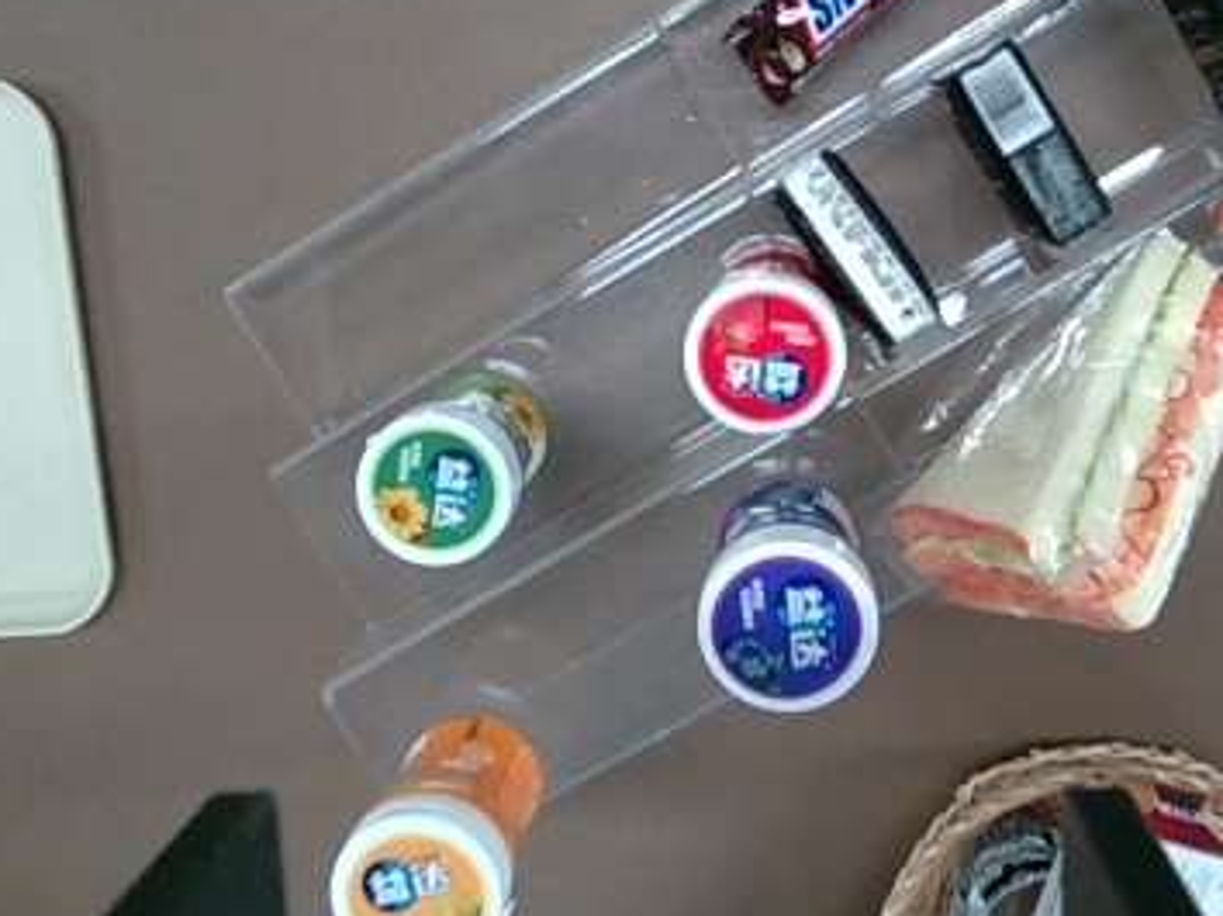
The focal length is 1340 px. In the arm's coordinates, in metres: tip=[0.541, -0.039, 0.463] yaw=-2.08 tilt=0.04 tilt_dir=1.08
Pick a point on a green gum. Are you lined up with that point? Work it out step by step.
Green gum: at (447, 471)
Going straight down, the gripper lands at: (782, 386)
Gap right in the image ≈ -0.116 m
Gap up in the image ≈ -0.028 m
Image right, in the arm's axes = (cos(yaw), sin(yaw)) = (cos(-2.08), sin(-2.08)) = (-0.487, -0.873)
Image up, in the arm's axes = (-sin(yaw), cos(yaw)) = (0.873, -0.487)
Move = gap right × image right + gap up × image up = -0.116 × (-0.487, -0.873) + (-0.028) × (0.873, -0.487) = (0.032, 0.115) m
Target = tip + move = (0.541, -0.039) + (0.032, 0.115) = (0.573, 0.076) m
Length of the move = √(0.032² + 0.115²) = 0.119 m
Lined up (within 0.02 m)? 0.119 ≥ 0.02, so no
